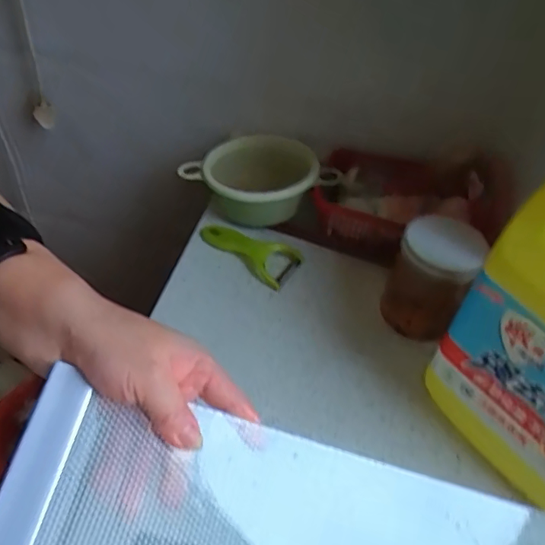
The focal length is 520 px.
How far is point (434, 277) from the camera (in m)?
0.52
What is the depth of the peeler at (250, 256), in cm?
63.3
